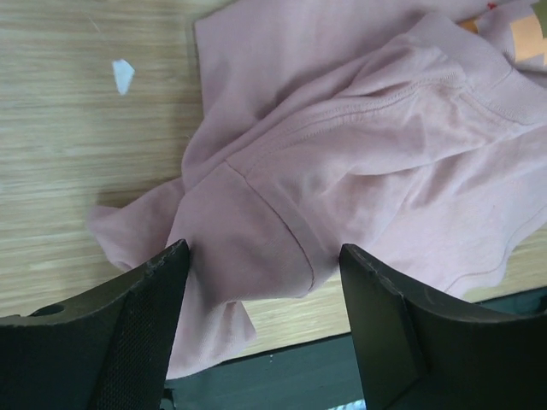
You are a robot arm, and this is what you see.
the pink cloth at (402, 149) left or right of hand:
Right.
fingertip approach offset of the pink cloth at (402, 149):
5.3cm.
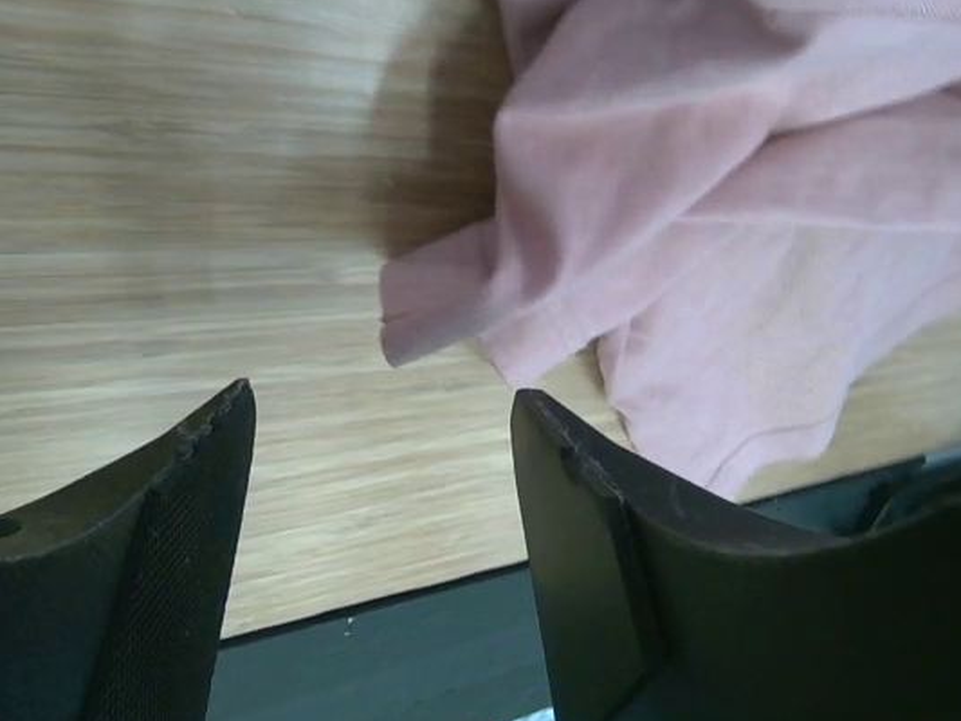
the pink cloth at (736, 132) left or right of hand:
Right.
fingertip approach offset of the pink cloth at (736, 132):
5.3cm.
